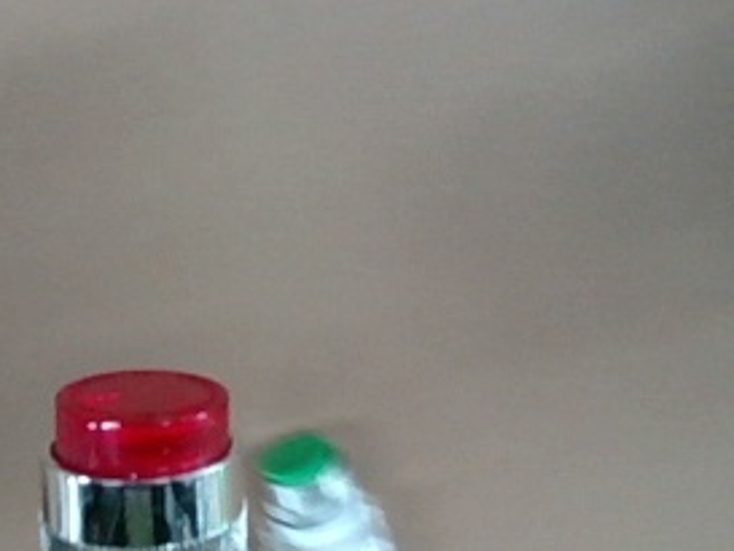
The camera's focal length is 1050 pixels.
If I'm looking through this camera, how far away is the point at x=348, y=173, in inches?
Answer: 12.6
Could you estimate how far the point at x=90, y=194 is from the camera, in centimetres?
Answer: 30.6
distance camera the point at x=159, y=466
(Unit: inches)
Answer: 5.1
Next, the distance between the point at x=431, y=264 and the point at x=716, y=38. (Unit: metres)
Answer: 0.110
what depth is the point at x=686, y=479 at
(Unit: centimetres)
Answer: 38.2
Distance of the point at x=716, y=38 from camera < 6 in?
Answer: no
